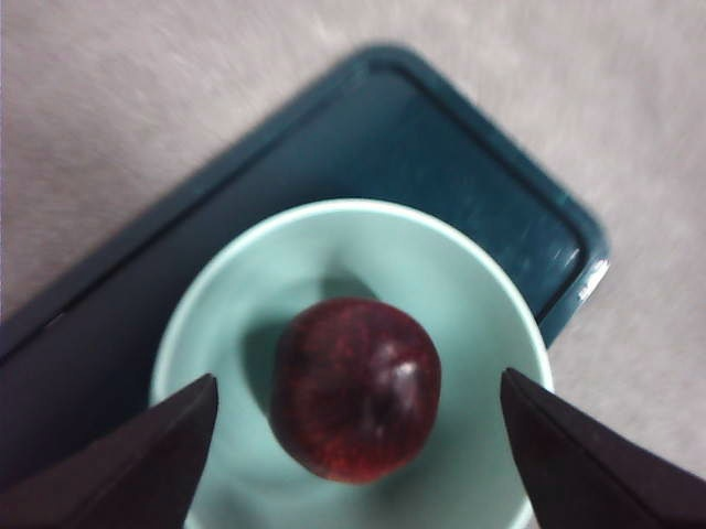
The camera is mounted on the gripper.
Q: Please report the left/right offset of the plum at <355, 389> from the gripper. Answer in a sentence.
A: The arm's lateral step to align the jaws with the plum at <355, 389> is 3 millimeters to the left.
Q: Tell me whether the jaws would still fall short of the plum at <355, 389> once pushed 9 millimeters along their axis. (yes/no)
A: Yes
